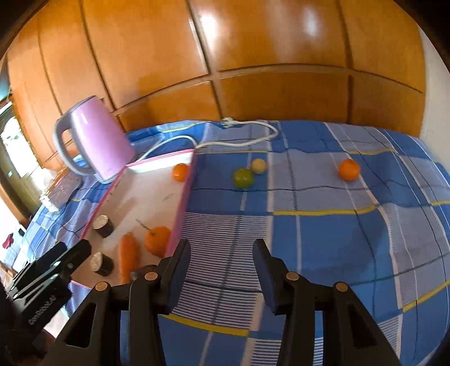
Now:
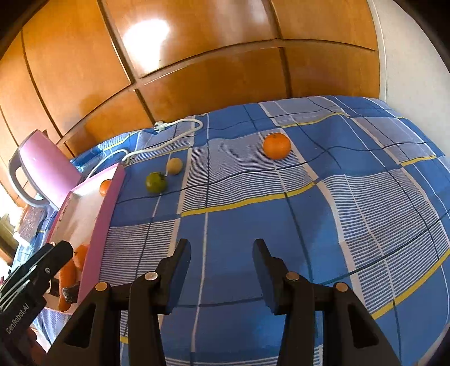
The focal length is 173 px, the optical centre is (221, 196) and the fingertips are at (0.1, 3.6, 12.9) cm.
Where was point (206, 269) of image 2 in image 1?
[302, 264]
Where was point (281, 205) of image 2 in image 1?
[353, 220]
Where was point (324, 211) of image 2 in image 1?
[383, 229]
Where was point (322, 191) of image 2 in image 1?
[382, 214]
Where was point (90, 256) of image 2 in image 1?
[174, 239]
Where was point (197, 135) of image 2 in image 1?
[273, 141]
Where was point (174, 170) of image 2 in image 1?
[259, 170]
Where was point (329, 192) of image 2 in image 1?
[386, 215]
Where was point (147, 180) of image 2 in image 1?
[236, 175]
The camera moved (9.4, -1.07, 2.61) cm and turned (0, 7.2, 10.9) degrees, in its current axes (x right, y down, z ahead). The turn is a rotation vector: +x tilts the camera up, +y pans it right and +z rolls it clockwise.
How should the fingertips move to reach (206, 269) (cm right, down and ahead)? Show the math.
Match in image 1: (302, 264)
Lens distortion: too large to triangulate
Depth ≈ 15.0 cm
Right of the camera ≈ -1.3 cm
Down from the camera ≈ 6.8 cm
From the fingertips = (right, down, depth) - fingertips = (-1.3, 6.8, 15.0) - (0.1, 3.6, 12.9) = (-1.4, 3.2, 2.1) cm
Would the fingertips close on that exact spot? no
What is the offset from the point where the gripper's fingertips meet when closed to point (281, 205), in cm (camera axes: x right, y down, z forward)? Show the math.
Match in image 1: (353, 220)
Lens distortion: too large to triangulate
Depth ≈ 17.6 cm
Right of the camera ≈ 6.5 cm
Down from the camera ≈ 1.1 cm
From the fingertips = (right, down, depth) - fingertips = (6.5, 1.1, 17.6) - (0.1, 3.6, 12.9) = (6.4, -2.5, 4.7) cm
Would the fingertips close on that exact spot? no
